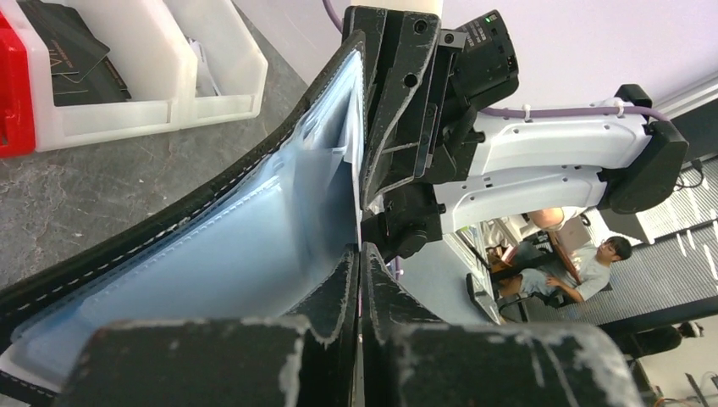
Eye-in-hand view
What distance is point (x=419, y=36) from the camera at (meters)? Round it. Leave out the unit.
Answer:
0.21
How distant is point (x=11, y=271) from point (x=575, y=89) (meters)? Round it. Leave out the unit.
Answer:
0.79
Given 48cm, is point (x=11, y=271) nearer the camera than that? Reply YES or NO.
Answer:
YES
